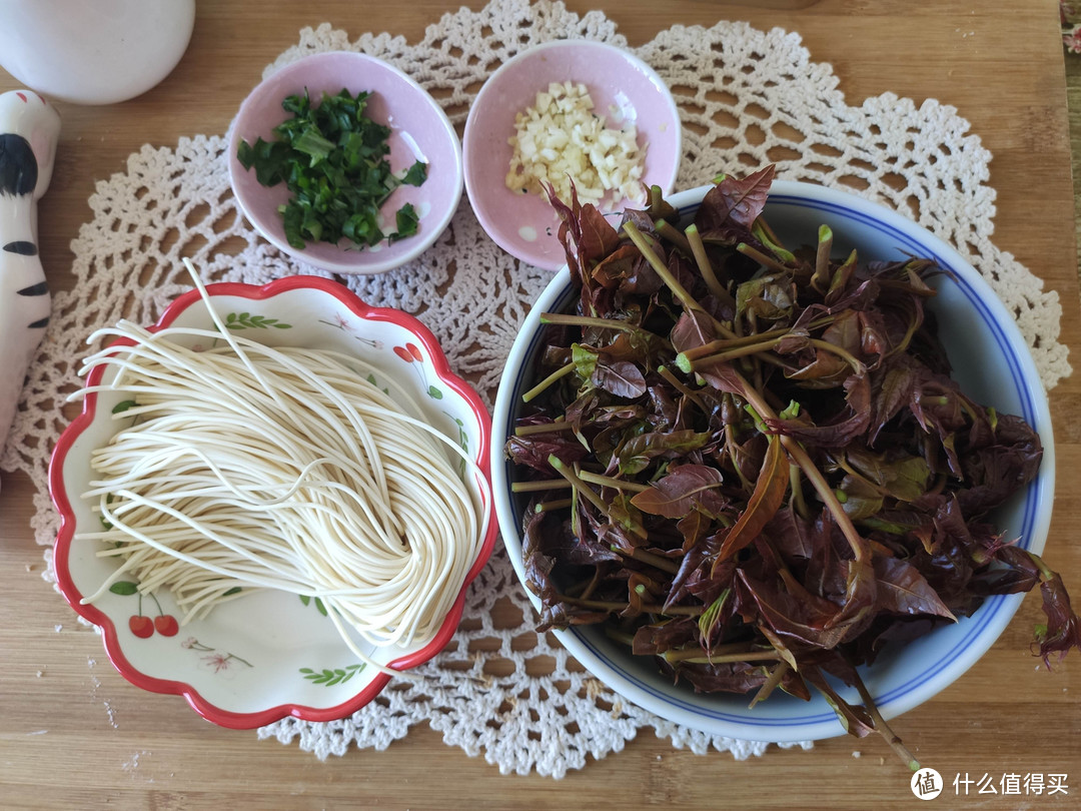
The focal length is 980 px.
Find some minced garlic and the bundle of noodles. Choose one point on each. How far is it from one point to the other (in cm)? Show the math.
Minced garlic: pixel (575, 149), depth ≈ 41.6 cm
Bundle of noodles: pixel (279, 485), depth ≈ 38.6 cm
Gap across the image ≈ 18.2 cm
Depth gap = 41.6 - 38.6 = 3.0 cm
Distance = √(gap across the image² + depth gap²) = √(18.2² + 3.0²) = 18.4 cm
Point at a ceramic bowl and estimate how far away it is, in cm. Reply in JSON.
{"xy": [972, 367], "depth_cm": 33.7}
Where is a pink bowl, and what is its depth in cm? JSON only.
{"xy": [405, 148], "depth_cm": 42.8}
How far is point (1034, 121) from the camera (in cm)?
40.7
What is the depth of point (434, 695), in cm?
39.7
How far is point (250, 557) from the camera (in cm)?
38.5
